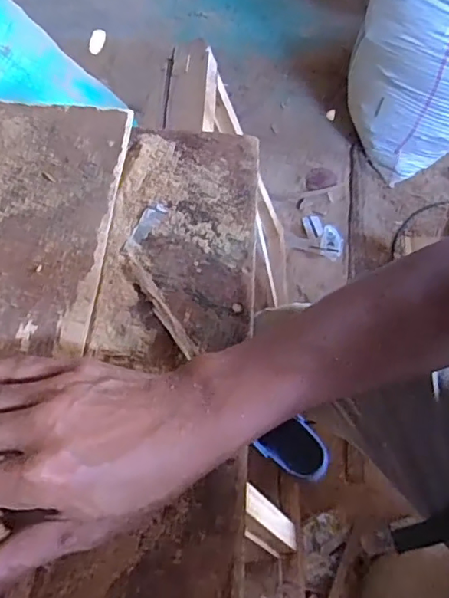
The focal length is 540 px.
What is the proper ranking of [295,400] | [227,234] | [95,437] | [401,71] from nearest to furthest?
[95,437], [295,400], [227,234], [401,71]

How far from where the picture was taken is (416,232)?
136.0 cm

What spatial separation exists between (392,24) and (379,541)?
1.124m

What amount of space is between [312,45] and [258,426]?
1.707 metres

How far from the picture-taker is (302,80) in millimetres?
1720

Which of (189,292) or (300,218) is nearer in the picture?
(189,292)

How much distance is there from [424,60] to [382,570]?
3.635ft

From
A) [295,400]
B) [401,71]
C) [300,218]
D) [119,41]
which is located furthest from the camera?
[119,41]

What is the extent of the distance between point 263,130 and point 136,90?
0.468 m

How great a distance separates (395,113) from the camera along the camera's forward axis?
1392 mm

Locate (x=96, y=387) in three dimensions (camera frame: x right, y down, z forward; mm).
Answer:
(-70, 47, 323)

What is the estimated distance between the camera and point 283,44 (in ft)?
5.735

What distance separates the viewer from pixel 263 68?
172.4 centimetres

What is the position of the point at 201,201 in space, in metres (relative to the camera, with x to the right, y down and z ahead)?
(-0.020, -0.089, 0.484)

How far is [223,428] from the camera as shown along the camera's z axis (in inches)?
12.79

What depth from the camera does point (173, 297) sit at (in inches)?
16.99

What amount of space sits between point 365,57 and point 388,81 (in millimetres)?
100

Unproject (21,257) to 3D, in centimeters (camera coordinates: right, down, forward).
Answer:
(-15.7, -3.4, 43.7)

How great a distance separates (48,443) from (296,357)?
0.144 m

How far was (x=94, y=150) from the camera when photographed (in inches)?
19.60

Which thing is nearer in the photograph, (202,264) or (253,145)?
(202,264)

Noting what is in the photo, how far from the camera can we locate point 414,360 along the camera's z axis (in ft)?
1.202

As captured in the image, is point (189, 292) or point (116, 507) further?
point (189, 292)
